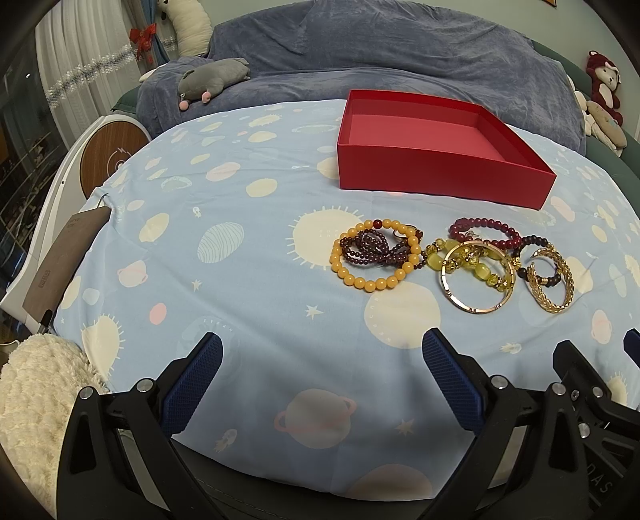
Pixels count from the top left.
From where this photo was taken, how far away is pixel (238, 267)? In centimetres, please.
18.4 cm.
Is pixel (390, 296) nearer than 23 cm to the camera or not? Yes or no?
Yes.
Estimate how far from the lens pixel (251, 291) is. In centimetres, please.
16.9 cm.
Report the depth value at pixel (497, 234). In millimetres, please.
183 mm.
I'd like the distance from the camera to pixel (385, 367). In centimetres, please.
12.7 cm.
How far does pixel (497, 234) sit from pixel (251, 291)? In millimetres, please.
216 mm.
